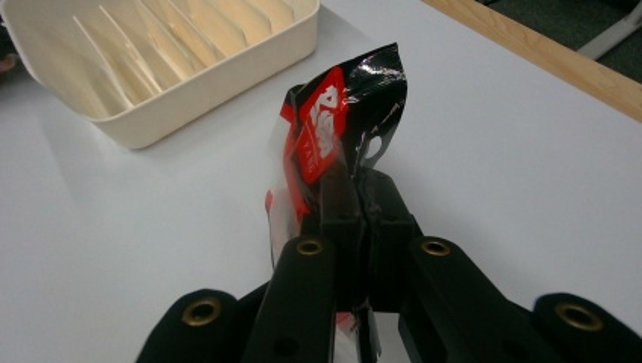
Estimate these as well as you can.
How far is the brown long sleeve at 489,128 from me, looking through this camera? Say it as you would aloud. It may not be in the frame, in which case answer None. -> None
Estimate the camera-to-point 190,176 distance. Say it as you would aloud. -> Twenty-seven centimetres
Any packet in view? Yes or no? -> Yes
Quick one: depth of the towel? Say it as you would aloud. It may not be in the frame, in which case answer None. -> None
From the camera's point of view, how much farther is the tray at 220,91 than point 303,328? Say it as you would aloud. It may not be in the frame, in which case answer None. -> Twenty-four centimetres
